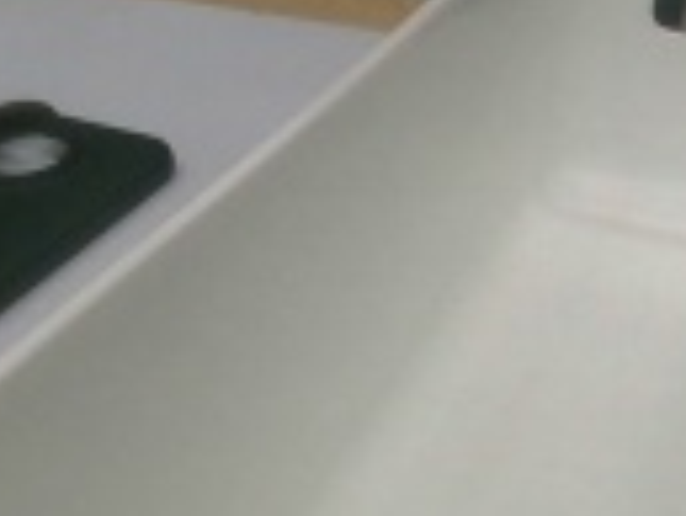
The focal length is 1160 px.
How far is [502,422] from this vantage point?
10.95 inches

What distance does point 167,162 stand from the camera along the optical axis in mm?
378

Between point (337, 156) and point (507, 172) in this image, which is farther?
point (507, 172)

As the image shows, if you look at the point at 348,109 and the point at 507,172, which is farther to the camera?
the point at 507,172

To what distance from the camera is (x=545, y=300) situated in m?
0.32

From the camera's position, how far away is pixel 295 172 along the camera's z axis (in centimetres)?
20.7

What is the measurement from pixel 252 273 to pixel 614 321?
14.1cm

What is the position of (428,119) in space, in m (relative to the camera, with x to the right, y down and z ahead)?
(0.019, -0.031, 0.263)

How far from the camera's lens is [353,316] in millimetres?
248

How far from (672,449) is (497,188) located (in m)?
0.09

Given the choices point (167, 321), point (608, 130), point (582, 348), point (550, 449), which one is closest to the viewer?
point (167, 321)

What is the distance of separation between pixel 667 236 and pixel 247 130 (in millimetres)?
150

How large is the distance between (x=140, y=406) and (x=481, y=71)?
0.480ft

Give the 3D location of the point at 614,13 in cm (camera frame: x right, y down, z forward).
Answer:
(7.8, -7.1, 33.9)

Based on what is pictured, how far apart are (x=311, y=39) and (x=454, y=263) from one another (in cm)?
20.6

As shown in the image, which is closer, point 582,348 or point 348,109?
point 348,109

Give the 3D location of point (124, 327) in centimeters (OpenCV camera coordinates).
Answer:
(-3.2, 1.0, 16.9)

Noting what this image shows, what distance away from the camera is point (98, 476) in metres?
0.17

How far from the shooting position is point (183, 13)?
1.666 ft

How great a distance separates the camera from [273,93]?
0.44 m

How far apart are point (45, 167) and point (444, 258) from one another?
14.7cm

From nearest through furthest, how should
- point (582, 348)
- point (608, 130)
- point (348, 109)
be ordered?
point (348, 109), point (582, 348), point (608, 130)

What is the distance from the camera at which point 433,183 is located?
275mm
